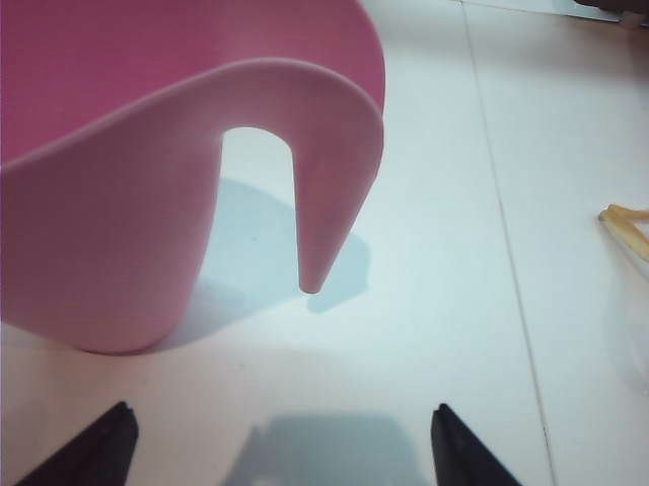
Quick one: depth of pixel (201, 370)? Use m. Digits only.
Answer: 0.276
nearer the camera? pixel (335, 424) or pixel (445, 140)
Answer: pixel (335, 424)
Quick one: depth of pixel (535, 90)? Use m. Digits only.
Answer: 0.462
